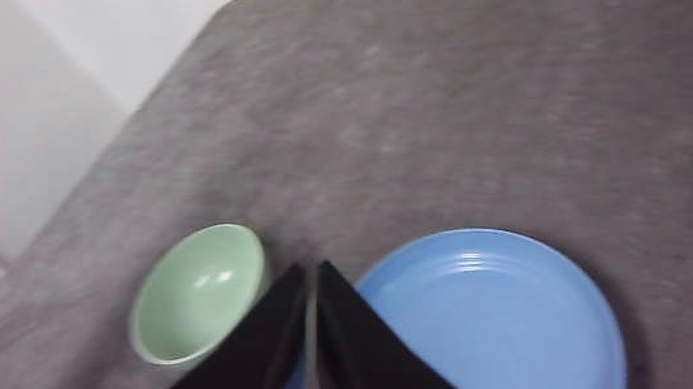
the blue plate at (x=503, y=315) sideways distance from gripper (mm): right: 135
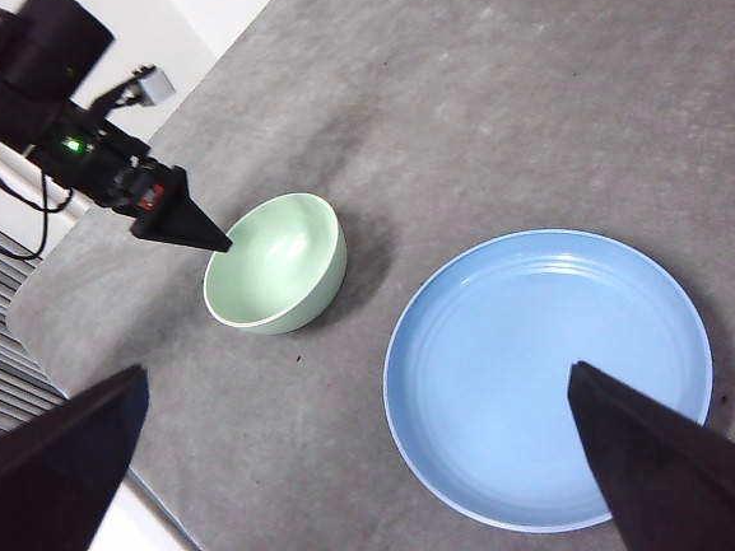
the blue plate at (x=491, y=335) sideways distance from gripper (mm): right: 93
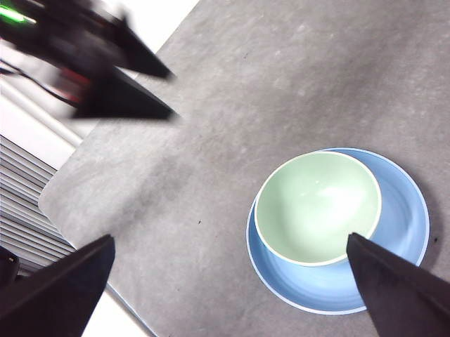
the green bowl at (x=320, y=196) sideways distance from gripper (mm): right: 113
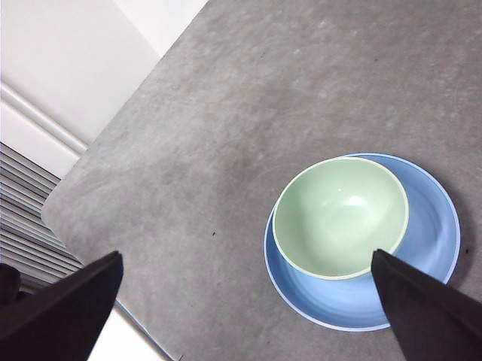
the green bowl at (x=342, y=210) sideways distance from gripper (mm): right: 111
